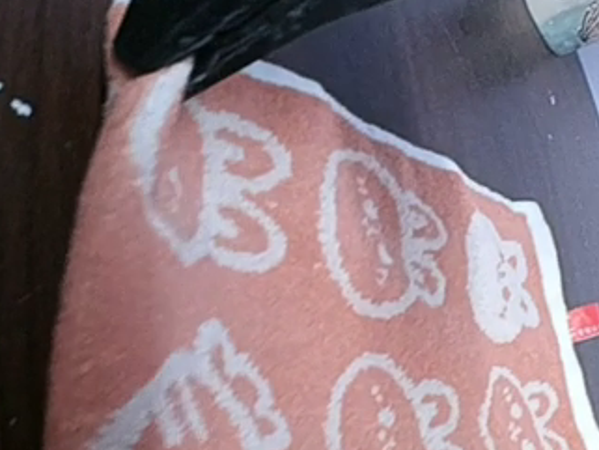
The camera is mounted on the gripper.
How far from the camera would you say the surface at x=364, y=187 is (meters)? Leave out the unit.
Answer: 0.181
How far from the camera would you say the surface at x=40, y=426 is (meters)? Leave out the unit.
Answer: 0.107
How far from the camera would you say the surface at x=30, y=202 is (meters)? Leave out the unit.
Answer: 0.119
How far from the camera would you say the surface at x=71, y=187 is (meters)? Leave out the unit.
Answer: 0.127
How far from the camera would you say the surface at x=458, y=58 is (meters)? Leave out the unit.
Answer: 0.316
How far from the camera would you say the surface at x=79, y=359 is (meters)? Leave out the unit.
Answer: 0.093
